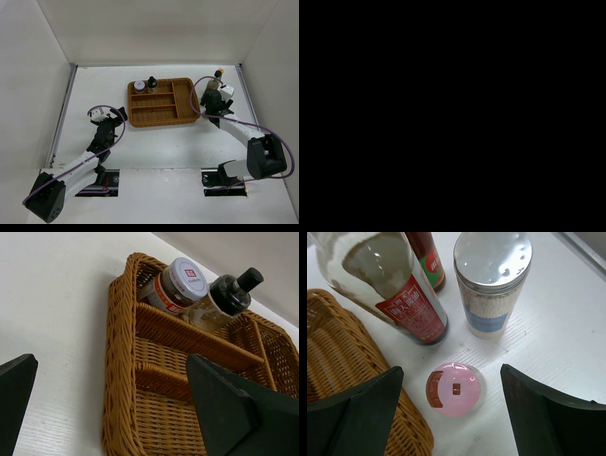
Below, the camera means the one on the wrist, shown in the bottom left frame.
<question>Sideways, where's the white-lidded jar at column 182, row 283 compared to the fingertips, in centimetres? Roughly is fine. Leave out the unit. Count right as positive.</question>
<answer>+8</answer>
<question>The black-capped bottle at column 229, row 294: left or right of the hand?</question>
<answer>right</answer>
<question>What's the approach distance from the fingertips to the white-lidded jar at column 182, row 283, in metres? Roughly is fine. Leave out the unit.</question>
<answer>0.17</answer>
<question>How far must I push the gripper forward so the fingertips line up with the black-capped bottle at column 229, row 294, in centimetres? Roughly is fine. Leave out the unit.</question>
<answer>18</answer>
